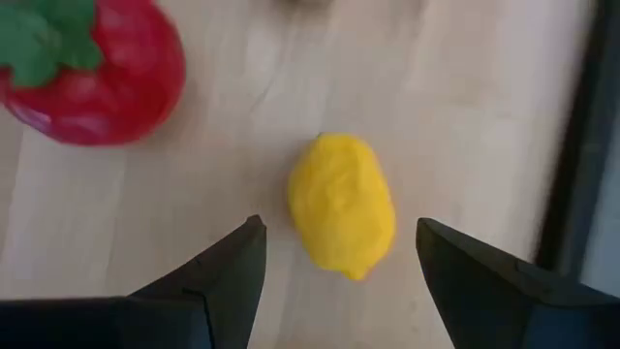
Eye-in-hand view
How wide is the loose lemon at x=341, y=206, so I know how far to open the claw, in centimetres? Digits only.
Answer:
4.6
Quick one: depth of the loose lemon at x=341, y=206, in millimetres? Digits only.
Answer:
135
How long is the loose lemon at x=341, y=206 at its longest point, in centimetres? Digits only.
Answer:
6.6
